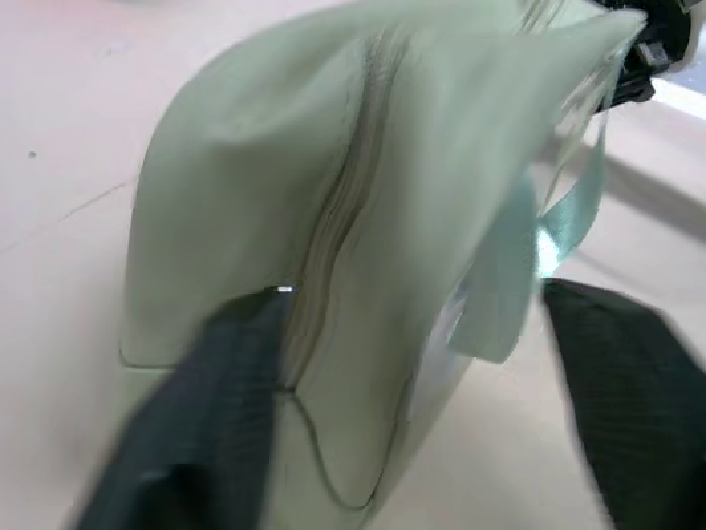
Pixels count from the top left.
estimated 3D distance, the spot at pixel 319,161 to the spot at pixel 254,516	62 mm
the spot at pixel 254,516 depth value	76 mm
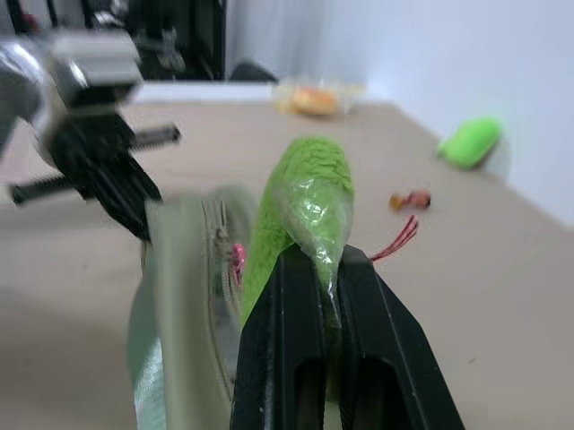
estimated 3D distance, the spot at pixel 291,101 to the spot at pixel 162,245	641 mm
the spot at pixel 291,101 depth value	747 mm
